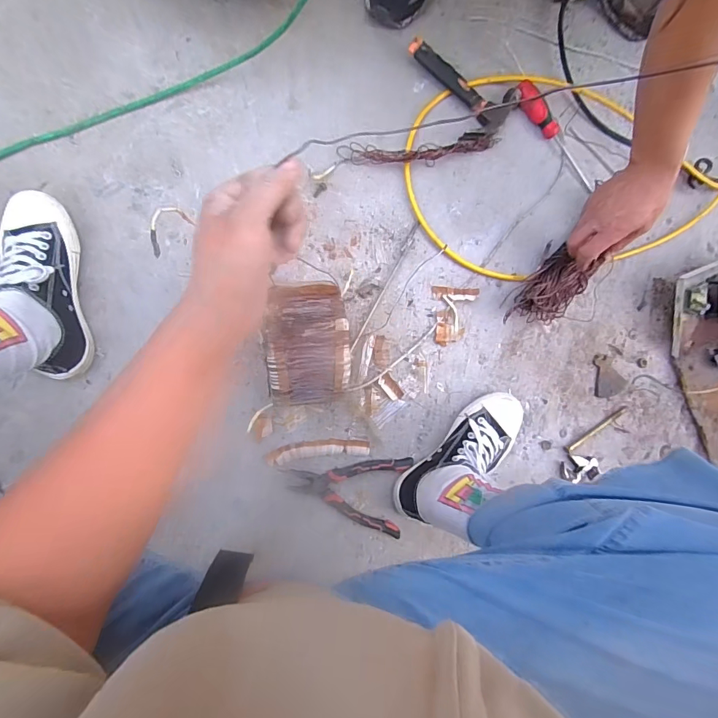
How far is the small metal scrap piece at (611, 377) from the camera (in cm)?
74.1
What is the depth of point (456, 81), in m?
0.674
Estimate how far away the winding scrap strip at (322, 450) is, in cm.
63.8
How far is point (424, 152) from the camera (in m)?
0.657
